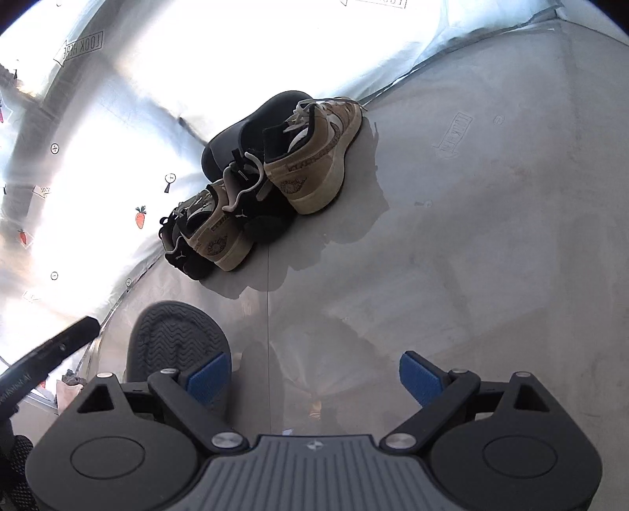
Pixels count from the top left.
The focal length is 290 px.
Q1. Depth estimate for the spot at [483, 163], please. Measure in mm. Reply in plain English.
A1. It's roughly 249 millimeters from the lens.

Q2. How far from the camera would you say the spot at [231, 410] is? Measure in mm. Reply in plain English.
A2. Close to 300 millimeters.

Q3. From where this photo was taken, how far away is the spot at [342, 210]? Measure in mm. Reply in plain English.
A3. Around 347 millimeters.

